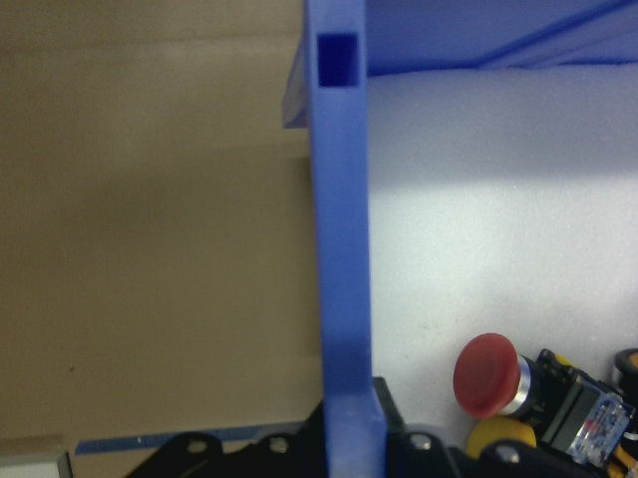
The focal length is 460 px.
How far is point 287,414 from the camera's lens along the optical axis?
1.023 ft

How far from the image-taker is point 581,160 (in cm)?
29.3

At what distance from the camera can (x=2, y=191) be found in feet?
0.918

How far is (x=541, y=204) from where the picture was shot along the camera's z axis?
296 millimetres

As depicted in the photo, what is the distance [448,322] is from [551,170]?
11.7cm

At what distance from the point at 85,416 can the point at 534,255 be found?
0.315 meters

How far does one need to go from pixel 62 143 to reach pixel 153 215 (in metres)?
0.068

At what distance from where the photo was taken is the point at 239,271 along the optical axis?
296 millimetres

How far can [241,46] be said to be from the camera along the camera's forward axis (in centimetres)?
27.6

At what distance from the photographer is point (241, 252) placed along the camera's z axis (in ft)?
0.966

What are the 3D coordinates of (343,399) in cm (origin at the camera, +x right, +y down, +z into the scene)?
(0.5, 3.7, 10.7)

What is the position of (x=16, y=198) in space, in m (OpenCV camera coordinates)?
(-0.188, -0.024, 0.281)

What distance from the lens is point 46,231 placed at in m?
0.285

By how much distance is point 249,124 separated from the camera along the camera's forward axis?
28.3 centimetres

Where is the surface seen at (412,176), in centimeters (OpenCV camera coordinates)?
(5.5, -3.8, 28.6)

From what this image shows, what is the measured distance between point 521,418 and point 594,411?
0.038m

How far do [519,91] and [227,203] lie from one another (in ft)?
0.635

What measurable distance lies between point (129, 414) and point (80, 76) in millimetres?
217
